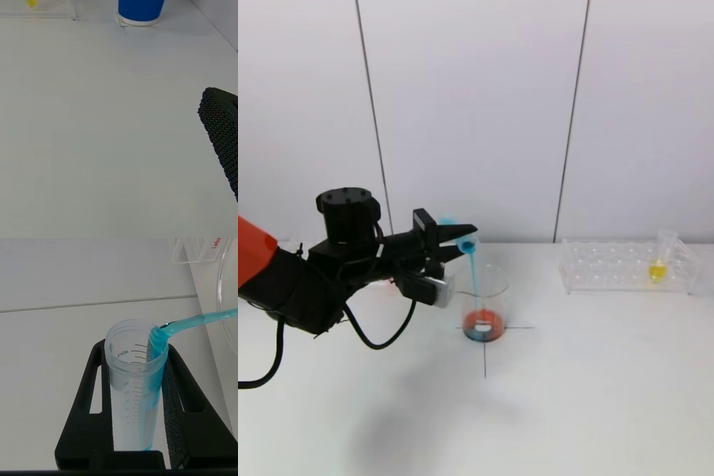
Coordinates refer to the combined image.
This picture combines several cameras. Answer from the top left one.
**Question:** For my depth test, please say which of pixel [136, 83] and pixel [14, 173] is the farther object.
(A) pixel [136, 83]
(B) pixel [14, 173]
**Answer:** (A)

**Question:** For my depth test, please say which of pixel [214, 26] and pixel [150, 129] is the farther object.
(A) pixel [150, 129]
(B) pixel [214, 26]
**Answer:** (B)

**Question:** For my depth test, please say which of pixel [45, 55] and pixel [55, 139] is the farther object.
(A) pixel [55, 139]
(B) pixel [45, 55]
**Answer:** (B)

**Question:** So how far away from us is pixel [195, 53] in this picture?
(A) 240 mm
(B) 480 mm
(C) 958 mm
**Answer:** (B)

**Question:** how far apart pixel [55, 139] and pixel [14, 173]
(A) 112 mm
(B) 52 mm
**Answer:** (B)

